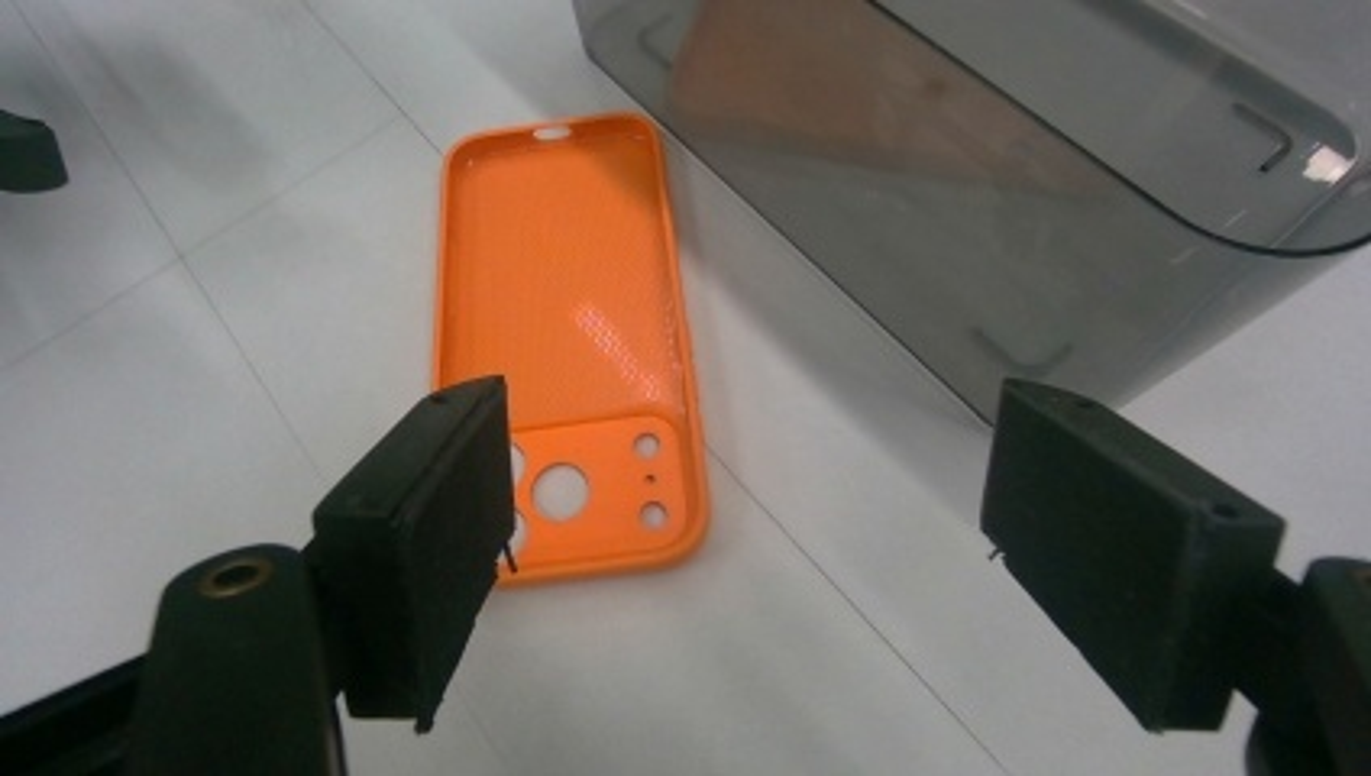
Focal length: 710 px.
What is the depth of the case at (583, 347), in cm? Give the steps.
Actual span ~ 7.7 cm
Opposite edges: (435, 367), (688, 333)
Apparent span = sqrt((688 - 435)**2 + (367 - 333)**2) = 255 px
Depth = focal length * actual span / apparent span = 710 * 7.7 / 255 = 21.4 cm
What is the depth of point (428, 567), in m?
0.070
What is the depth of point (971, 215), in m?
0.146
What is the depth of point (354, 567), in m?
0.065
